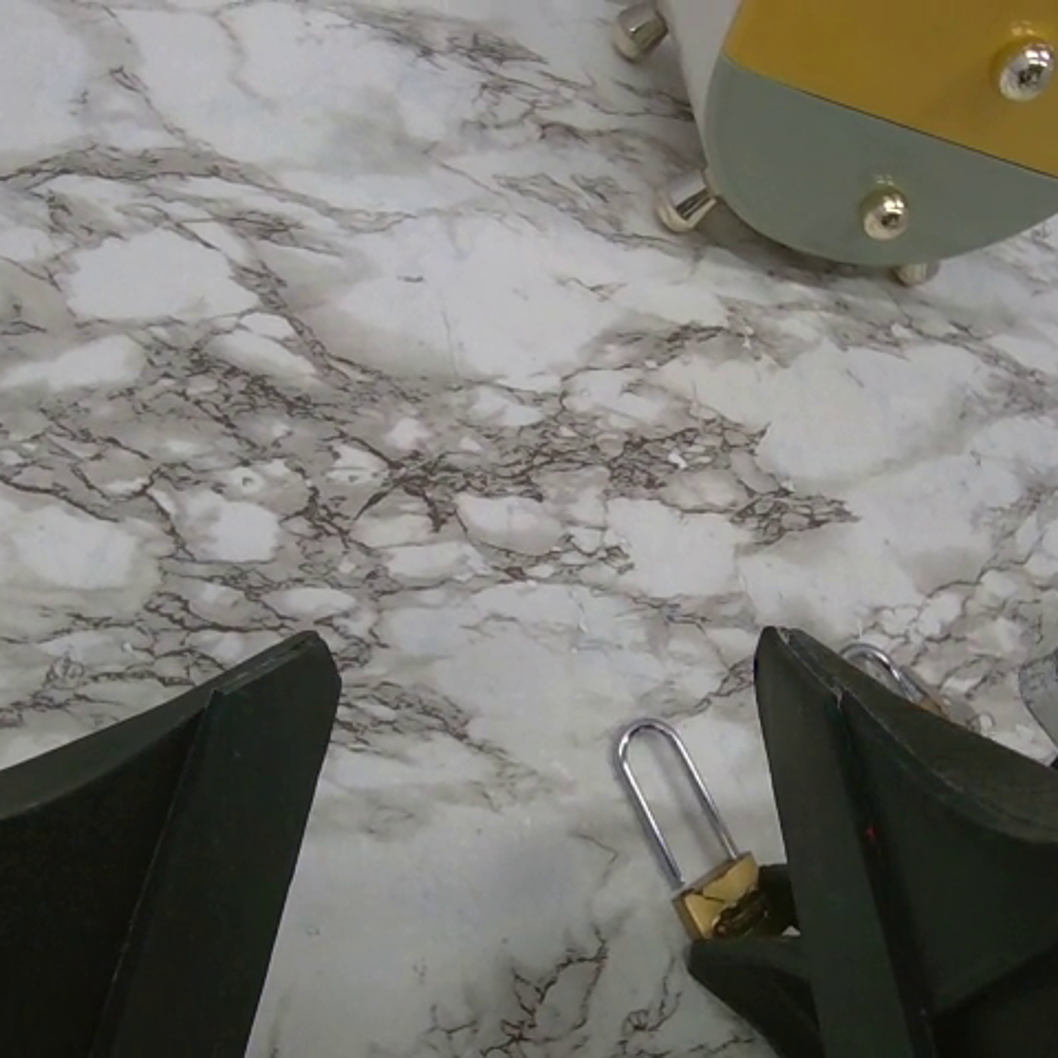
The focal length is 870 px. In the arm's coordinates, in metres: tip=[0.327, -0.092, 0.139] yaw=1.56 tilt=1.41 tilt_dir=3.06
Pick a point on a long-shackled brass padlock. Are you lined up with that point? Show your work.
Long-shackled brass padlock: pixel (717, 904)
Spot straight below the gripper: (382, 804)
Gap right in the image: about 0.106 m
Gap up in the image: about -0.024 m
Image right, in the arm's axes = (cos(yaw), sin(yaw)) = (cos(1.56), sin(1.56)) = (0.011, 1.000)
Image up, in the arm's axes = (-sin(yaw), cos(yaw)) = (-1.000, 0.011)
Move = gap right * image right + gap up * image up = 0.106 * (0.011, 1.000) + (-0.024) * (-1.000, 0.011) = (0.025, 0.106) m
Goal = tip + move = (0.327, -0.092) + (0.025, 0.106) = (0.352, 0.014) m
Distance to move = sqrt(0.025^2 + 0.106^2) = 0.109 m
Lined up (within 0.02 m)? 0.109 >= 0.02, so no
